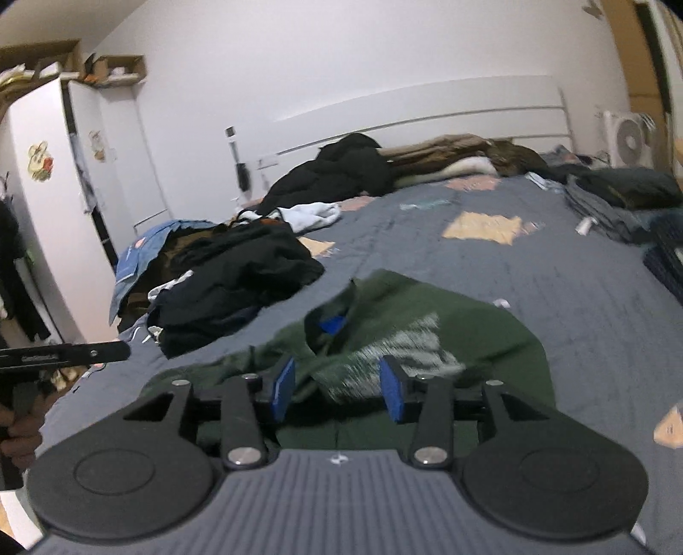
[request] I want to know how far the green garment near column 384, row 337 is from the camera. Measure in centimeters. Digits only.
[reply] 35.5
